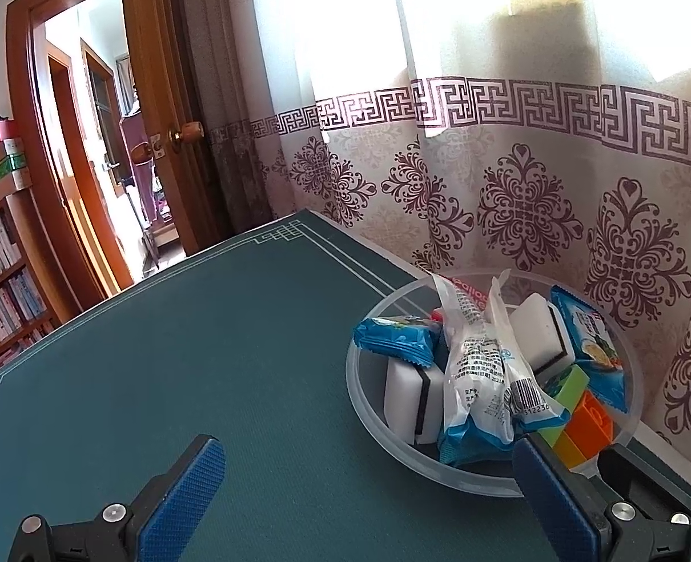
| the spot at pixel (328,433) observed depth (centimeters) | 24 |
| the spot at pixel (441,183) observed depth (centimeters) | 32 |
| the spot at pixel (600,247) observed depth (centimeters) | 23 |
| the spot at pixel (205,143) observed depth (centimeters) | 99 |
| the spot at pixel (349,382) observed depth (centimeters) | 23 |
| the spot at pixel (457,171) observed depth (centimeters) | 30 |
